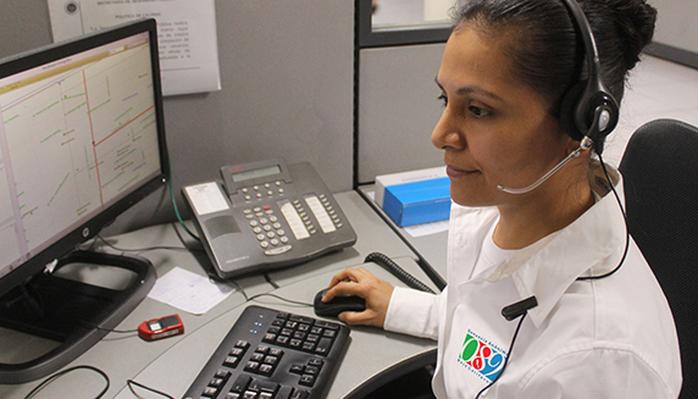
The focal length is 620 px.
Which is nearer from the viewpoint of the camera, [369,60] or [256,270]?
[256,270]

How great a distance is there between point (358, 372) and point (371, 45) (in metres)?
0.83

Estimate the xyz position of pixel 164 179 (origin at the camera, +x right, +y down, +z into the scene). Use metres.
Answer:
(-0.39, -0.04, 1.32)

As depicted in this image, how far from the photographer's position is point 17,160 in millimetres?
931

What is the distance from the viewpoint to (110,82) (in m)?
1.10

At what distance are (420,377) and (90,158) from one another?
2.91ft

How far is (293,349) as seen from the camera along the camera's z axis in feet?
3.07

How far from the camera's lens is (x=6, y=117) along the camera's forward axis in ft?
2.94

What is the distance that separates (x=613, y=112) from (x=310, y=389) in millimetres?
533

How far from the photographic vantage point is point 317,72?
1430 millimetres

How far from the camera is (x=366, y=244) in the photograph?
4.27 ft

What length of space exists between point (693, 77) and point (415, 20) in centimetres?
364

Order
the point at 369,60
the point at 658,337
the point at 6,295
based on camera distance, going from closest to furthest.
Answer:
the point at 658,337
the point at 6,295
the point at 369,60

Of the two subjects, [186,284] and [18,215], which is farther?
[186,284]

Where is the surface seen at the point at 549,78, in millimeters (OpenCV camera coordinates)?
(224, -135, 680)

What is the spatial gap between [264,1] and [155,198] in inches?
19.5

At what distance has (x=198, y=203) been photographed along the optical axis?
4.10 feet

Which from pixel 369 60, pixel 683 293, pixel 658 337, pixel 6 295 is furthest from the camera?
pixel 369 60

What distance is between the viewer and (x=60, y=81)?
3.22 feet

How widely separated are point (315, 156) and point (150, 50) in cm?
47

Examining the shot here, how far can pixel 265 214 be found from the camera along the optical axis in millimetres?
1264

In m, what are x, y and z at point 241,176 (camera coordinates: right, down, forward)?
(-0.23, -0.05, 1.32)

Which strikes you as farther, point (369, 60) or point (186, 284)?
point (369, 60)
